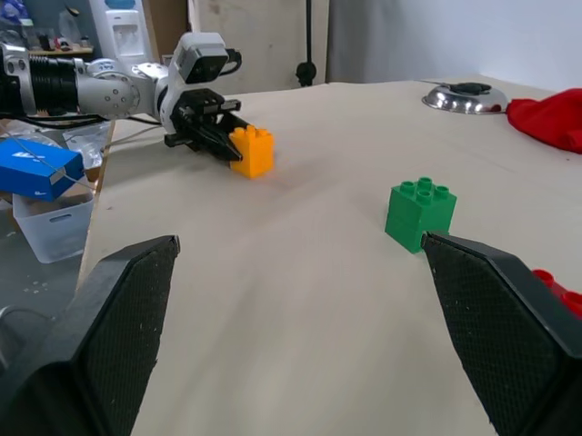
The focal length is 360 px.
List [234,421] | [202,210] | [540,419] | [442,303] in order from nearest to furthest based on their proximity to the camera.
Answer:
[540,419], [442,303], [234,421], [202,210]

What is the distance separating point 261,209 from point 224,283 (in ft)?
0.315

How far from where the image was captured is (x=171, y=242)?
9.4 centimetres

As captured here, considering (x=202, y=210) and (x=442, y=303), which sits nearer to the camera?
(x=442, y=303)

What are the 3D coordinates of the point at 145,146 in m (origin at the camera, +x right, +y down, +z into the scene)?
(-0.171, -0.084, 0.434)

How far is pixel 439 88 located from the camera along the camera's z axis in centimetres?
63.1

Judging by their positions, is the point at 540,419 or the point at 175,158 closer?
the point at 540,419

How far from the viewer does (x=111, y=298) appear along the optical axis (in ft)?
0.214

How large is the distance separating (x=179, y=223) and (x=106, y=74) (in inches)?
8.29

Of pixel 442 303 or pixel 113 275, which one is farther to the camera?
pixel 442 303

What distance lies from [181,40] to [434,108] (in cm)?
43.1

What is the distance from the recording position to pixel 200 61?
1.134ft

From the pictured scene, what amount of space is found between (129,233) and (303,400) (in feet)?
0.622

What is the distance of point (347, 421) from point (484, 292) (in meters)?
0.102

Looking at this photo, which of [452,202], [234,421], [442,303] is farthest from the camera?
[452,202]

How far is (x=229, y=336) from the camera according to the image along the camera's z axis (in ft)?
0.617

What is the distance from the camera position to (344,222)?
285mm

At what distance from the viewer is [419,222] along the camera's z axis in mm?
242

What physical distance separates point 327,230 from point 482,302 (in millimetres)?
201

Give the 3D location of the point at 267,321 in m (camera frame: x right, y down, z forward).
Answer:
(-0.011, 0.058, 0.197)

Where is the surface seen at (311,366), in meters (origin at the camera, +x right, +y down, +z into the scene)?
(0.012, 0.072, 0.172)

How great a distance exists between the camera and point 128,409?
0.068 meters

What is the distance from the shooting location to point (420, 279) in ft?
0.741
